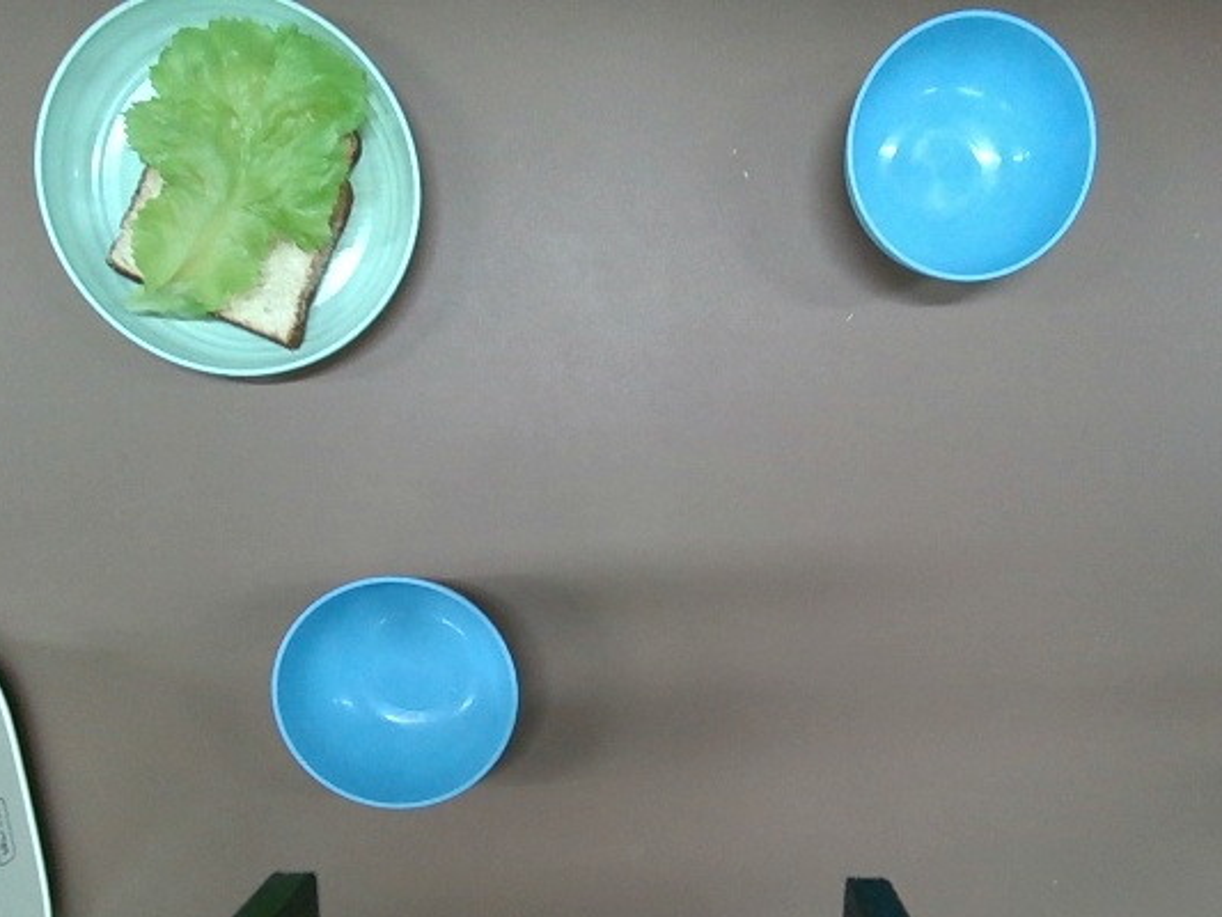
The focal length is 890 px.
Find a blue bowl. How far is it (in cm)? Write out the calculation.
Pixel: (973, 131)
Edges: (847, 146), (1094, 146)
Apparent span = 1094 - 847 = 247 px
Real span ~ 13.1 cm
Depth = focal length * real span / apparent span = 890 * 13.1 / 247 = 47.2 cm
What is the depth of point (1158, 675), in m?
0.575
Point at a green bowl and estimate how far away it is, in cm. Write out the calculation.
Pixel: (88, 170)
Edges: (37, 189), (420, 189)
Apparent span = 420 - 37 = 383 px
Real span ~ 19.9 cm
Depth = focal length * real span / apparent span = 890 * 19.9 / 383 = 46.2 cm
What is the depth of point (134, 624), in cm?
53.0
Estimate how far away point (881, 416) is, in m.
0.536
